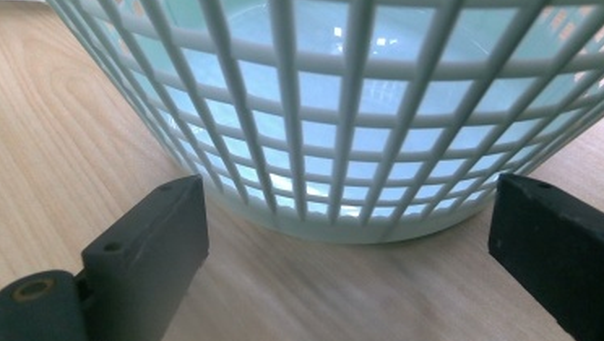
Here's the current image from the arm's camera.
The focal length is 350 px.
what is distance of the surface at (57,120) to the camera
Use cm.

17.6 cm.

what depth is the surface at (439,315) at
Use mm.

120 mm.

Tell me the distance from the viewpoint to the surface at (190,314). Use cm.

12.3 cm.

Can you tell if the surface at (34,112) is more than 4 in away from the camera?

Yep.

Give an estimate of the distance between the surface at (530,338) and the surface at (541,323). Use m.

0.007 m.

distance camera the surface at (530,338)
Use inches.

4.5 in.

